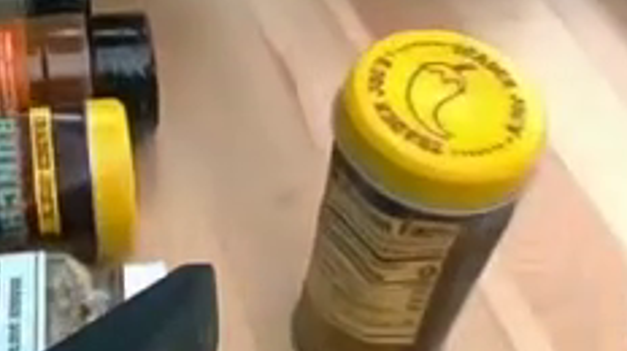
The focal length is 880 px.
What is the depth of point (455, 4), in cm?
41.5
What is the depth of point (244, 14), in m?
0.387
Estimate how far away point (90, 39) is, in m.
0.300
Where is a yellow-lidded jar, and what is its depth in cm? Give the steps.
Position in the image: (417, 214)
Opposite edges: (327, 173), (490, 258)
Size in the image = √((490 - 327)² + (258 - 173)²) = 184 px
Physical size ≈ 4.7 cm
Depth = focal length × physical size / size in the image = 880 × 4.7 / 184 = 22.5 cm
